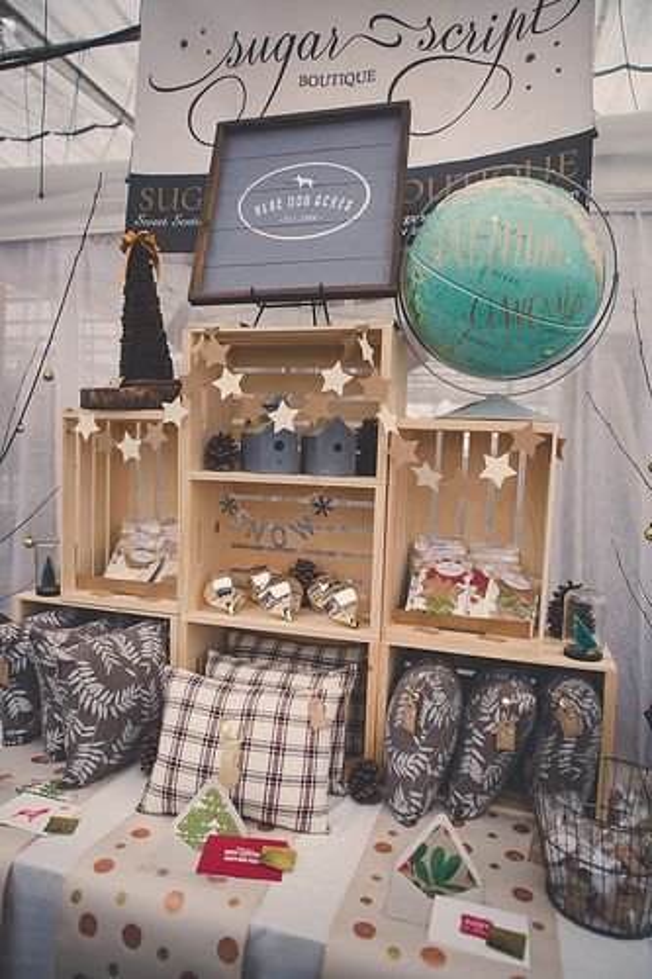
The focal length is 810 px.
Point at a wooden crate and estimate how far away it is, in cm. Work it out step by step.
Location: (494, 656)
Opposite edges: (378, 656), (615, 698)
Size in pixels = sqrt((615 - 378)^2 + (698 - 656)^2) = 241 px
Real size ≈ 43.9 cm
Depth = focal length * real size / size in pixels = 810 * 43.9 / 241 = 147.5 cm
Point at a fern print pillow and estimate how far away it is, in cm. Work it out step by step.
Location: (421, 737)
Opposite edges: (404, 825), (435, 660)
Size in pixels = sqrt((435 - 404)^2 + (825 - 660)^2) = 168 px
Real size ≈ 29.4 cm
Depth = focal length * real size / size in pixels = 810 * 29.4 / 168 = 141.8 cm
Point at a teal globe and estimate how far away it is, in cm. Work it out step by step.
Location: (504, 279)
Opposite edges: (429, 351), (578, 204)
Size in pixels = sqrt((578 - 429)^2 + (351 - 204)^2) = 209 px
Real size ≈ 32.7 cm
Depth = focal length * real size / size in pixels = 810 * 32.7 / 209 = 126.7 cm
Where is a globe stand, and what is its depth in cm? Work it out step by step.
Location: (494, 410)
Opposite edges: (439, 416), (549, 419)
Size in pixels = sqrt((549 - 439)^2 + (419 - 416)^2) = 110 px
Real size ≈ 19.9 cm
Depth = focal length * real size / size in pixels = 810 * 19.9 / 110 = 146.5 cm
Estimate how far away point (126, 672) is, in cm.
152.4
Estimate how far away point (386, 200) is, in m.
1.487
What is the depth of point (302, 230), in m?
1.523
